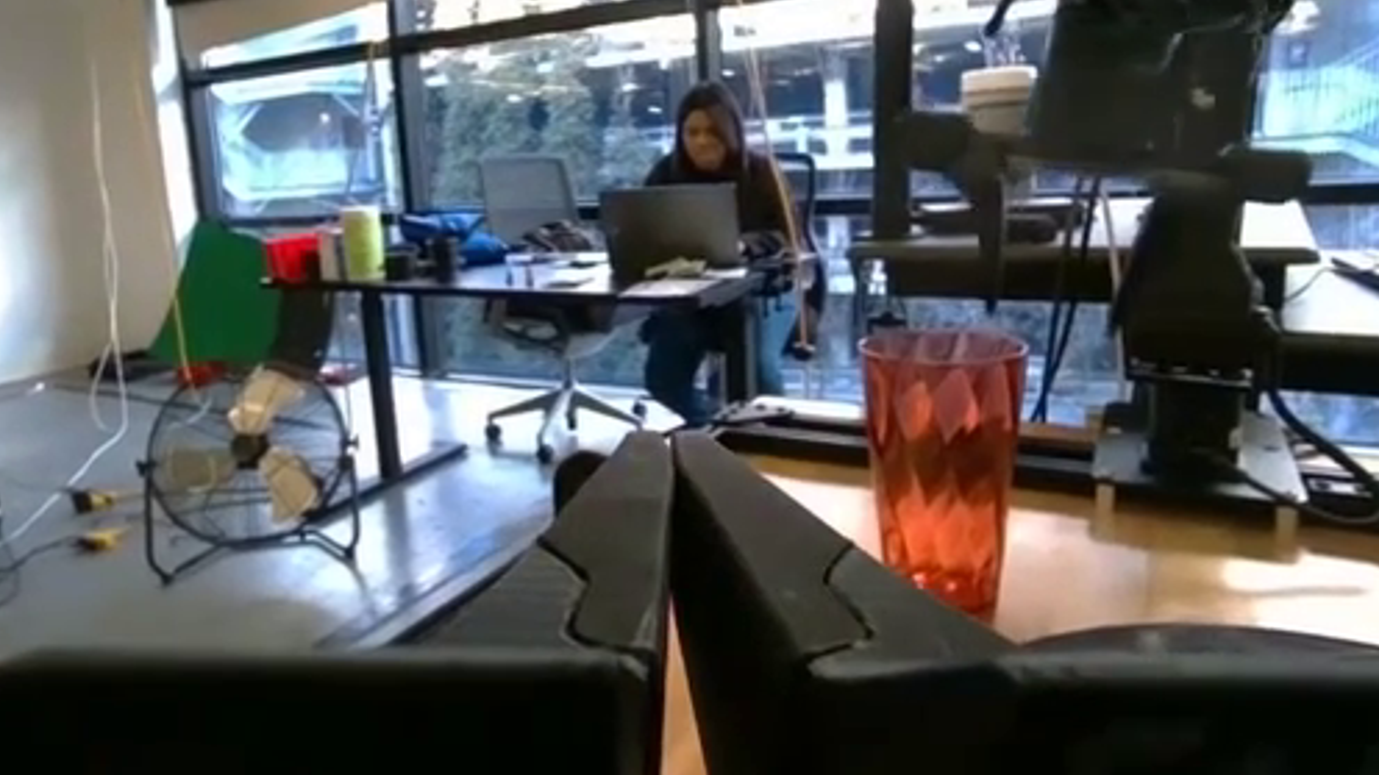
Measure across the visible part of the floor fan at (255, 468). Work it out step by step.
Real size ≈ 62.2 cm
Edges: (145, 484), (351, 455)
Size in pixels = √((351 - 145)² + (484 - 455)²) = 208 px
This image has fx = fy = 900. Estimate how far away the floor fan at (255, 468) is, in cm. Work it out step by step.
Distance = focal length × real size / size in pixels = 900 × 62.2 / 208 = 269.1 cm
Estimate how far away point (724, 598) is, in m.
0.078
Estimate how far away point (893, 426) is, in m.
0.513
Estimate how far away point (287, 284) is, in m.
2.888
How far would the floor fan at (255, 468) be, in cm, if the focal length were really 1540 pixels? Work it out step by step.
Distance = focal length × real size / size in pixels = 1540 × 62.2 / 208 = 460.5 cm
